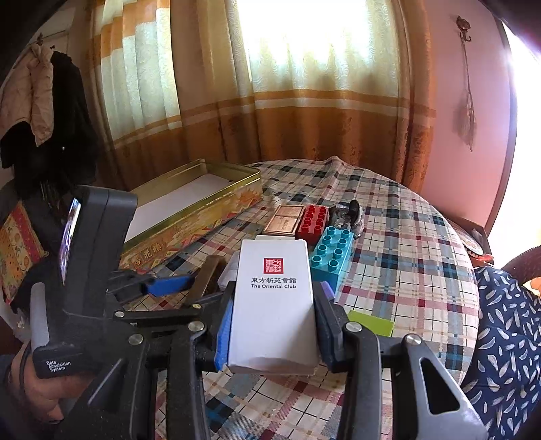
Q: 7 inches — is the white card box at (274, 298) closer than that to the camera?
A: Yes
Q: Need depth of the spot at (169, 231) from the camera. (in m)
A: 0.238 meters
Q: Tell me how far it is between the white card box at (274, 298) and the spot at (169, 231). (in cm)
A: 19.4 centimeters
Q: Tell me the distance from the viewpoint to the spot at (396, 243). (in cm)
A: 23.4 centimeters
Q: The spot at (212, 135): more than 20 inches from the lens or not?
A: Yes
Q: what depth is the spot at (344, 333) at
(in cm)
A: 7.3 centimeters
